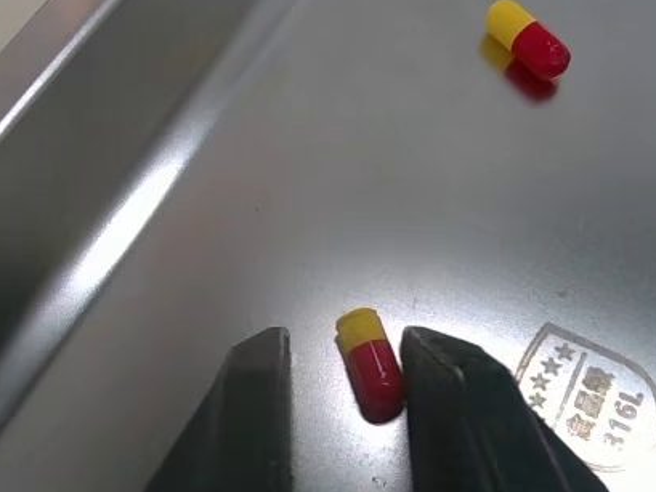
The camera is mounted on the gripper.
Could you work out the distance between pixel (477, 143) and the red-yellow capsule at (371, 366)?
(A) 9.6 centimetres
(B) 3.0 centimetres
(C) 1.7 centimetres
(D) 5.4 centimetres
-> (D)
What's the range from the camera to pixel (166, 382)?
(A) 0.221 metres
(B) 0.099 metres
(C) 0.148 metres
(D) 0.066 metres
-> (B)
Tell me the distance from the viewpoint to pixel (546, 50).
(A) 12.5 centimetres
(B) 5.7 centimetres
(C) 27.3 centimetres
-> (A)
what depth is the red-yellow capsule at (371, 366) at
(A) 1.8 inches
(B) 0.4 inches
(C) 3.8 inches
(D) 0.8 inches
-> (C)
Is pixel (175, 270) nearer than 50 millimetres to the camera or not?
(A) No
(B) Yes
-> (A)
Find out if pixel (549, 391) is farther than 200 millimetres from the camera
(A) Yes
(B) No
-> (B)
